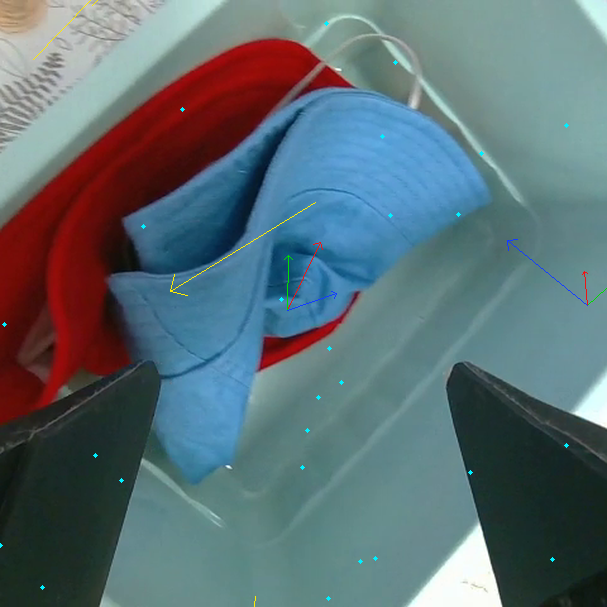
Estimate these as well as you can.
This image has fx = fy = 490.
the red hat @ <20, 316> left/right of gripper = left
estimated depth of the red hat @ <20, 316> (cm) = 17.9
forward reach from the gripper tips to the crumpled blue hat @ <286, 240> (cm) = 9.3
